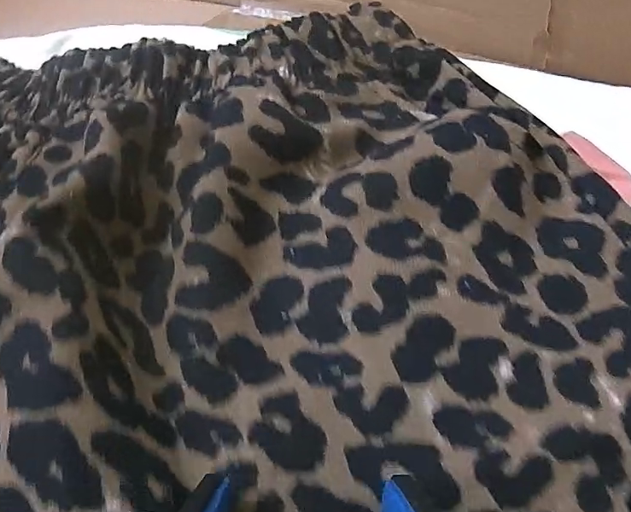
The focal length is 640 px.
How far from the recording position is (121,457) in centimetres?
15.2

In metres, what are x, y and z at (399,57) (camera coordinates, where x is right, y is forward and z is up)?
(0.036, 0.267, 0.088)

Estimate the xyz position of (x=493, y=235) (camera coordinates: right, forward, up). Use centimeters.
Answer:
(5.8, 20.2, 0.7)

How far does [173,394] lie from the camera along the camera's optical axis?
7.00 inches

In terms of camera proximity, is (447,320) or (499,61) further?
(499,61)

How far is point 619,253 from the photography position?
190 mm

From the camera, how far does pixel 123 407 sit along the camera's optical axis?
0.17 m

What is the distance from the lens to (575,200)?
8.15 inches

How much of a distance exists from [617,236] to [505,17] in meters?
0.17

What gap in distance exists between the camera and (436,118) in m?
0.23

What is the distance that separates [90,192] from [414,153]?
0.369 feet

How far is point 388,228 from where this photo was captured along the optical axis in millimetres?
205

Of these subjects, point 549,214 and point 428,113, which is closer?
point 549,214

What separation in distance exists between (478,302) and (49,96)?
0.21m

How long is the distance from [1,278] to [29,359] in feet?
0.11

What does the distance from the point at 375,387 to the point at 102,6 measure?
0.40 m

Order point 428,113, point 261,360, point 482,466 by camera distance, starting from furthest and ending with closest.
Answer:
point 428,113 > point 261,360 > point 482,466

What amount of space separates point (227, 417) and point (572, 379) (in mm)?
98

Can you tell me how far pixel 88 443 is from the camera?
0.15 m

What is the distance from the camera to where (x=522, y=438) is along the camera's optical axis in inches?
6.10

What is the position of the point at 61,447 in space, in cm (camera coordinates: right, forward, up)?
(-6.5, 14.4, -4.6)

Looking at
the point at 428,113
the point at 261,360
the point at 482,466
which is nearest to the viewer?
the point at 482,466

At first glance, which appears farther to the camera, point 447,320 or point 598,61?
point 598,61
